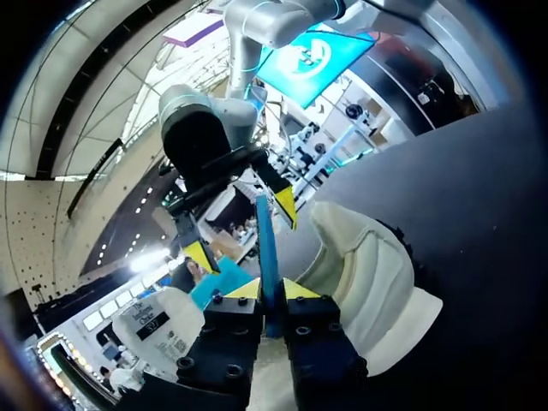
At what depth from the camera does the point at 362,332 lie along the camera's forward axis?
0.248ft

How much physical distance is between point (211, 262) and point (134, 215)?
24.895 ft

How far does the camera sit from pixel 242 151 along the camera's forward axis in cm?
20.3

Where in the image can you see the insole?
[266,244]

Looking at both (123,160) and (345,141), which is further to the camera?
(123,160)

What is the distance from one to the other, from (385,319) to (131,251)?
8160 mm

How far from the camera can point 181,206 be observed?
19.1 centimetres

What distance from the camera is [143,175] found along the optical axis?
5.043 meters

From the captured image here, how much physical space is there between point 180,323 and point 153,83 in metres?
6.228

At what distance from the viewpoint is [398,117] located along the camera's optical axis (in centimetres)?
130.6

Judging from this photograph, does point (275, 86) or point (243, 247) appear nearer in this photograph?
point (275, 86)

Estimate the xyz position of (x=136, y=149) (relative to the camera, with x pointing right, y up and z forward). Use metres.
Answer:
(-4.697, 2.099, 4.728)

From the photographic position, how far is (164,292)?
0.121 meters

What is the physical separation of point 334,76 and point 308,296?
1.540 m

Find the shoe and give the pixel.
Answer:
(368,274)

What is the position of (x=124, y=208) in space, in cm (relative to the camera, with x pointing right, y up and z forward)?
(-571.9, 5.7, 531.2)

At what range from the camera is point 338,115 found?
130.50 inches

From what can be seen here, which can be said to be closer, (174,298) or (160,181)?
(174,298)

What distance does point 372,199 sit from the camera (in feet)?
1.074
